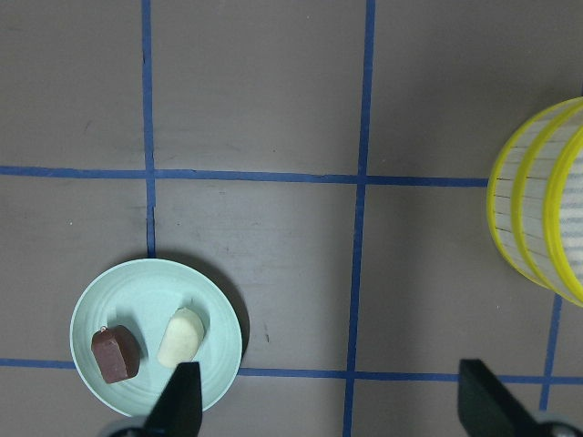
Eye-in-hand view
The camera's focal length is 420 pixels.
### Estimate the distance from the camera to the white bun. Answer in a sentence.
From the viewpoint of this photo, the white bun is 0.465 m away.

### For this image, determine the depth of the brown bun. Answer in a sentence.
In camera coordinates, the brown bun has a depth of 0.465 m.

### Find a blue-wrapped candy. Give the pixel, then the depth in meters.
There isn't a blue-wrapped candy in this view.

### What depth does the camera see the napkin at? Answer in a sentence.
I can't tell, because I don't see any napkin.

